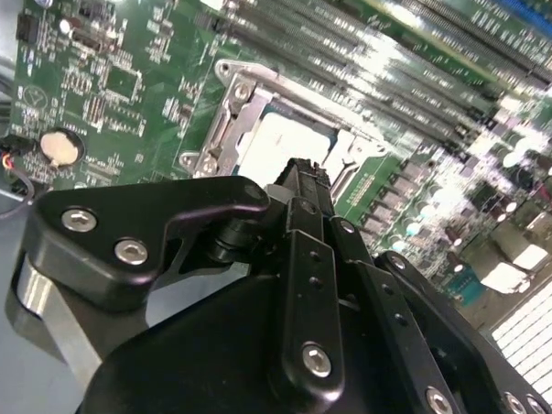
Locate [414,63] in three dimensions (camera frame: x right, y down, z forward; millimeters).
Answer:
(68, -71, 177)

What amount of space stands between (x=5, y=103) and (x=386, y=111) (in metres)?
0.213

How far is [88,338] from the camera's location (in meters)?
0.062

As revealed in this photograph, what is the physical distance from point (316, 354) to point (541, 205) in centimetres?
20.7

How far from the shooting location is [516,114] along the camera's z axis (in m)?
0.192

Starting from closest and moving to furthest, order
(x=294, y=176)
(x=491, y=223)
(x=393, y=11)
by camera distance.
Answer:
(x=294, y=176)
(x=393, y=11)
(x=491, y=223)

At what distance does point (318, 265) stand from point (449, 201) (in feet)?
0.533

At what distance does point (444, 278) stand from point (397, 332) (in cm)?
19.7

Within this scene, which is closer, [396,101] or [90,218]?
[90,218]

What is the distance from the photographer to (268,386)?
2.44 inches

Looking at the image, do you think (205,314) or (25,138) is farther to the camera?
(25,138)

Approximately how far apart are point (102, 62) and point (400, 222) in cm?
19.0

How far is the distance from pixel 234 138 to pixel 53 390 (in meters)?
0.250

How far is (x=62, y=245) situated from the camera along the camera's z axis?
6.4 centimetres

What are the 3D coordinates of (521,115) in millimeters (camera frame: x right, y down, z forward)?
(132, -49, 192)

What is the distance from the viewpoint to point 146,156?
0.680 feet

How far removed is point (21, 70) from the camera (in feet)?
0.603

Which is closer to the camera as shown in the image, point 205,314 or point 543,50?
point 205,314

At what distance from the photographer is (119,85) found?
0.187m

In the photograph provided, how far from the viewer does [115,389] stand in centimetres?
5.1

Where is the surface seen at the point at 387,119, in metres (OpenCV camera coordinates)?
(0.059, -0.047, 0.192)

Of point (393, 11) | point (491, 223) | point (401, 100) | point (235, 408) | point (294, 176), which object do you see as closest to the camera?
point (235, 408)

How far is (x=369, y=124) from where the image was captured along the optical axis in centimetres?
19.4
